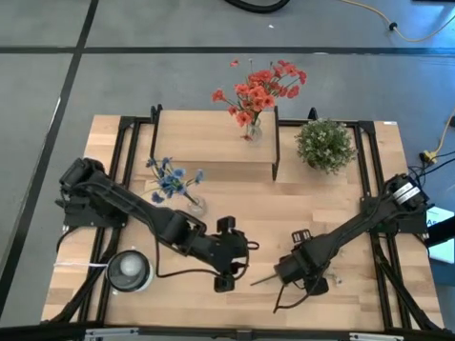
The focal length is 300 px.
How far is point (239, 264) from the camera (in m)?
0.76
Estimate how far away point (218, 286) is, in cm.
70.5
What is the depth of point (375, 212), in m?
0.66
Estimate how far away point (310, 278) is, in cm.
88.4
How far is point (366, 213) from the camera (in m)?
0.67
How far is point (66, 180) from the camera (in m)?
0.66
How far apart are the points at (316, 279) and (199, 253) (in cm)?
40.7
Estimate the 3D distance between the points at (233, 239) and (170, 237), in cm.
15.1
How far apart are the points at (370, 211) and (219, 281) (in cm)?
37.5
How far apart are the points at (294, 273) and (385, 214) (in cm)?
27.3
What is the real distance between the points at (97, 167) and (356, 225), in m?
0.59
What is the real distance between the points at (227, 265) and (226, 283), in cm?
4.6
